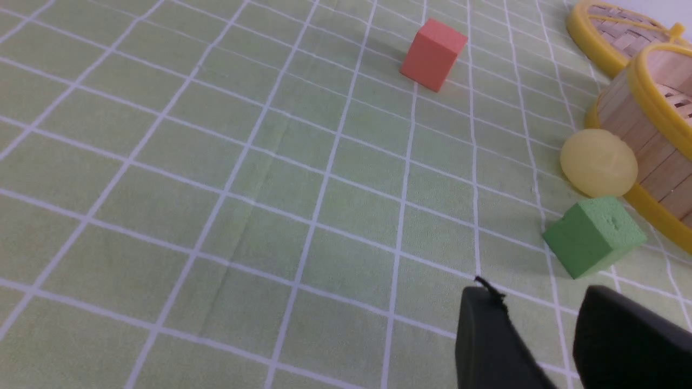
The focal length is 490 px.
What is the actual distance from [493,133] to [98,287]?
0.281 m

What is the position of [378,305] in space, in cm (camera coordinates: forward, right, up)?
(23.3, 1.4, -5.0)

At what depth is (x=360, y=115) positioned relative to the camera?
0.327m

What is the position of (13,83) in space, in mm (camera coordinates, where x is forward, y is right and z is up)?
(249, -171, 60)

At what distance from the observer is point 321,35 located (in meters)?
0.379

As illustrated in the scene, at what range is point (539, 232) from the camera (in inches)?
12.09

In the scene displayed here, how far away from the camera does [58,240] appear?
20.3 cm

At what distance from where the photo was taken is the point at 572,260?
287 millimetres

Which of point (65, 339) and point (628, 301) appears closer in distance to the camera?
point (628, 301)

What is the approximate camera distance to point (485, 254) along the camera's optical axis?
0.914 ft

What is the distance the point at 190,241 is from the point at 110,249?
0.033m

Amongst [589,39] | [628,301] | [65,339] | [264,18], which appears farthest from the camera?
[589,39]

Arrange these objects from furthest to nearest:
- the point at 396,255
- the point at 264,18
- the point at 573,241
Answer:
1. the point at 264,18
2. the point at 573,241
3. the point at 396,255

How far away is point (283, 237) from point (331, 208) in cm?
3.6

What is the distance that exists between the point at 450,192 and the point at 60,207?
8.27 inches

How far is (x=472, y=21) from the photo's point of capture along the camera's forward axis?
486mm

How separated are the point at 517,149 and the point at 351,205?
6.28 inches

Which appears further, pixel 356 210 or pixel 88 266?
pixel 356 210

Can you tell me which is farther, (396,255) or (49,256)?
(396,255)

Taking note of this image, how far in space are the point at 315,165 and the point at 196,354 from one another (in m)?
0.128

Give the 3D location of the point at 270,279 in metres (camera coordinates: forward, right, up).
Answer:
(0.223, -0.036, -0.036)

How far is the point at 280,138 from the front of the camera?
28.7 centimetres

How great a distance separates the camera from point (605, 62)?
50.5cm
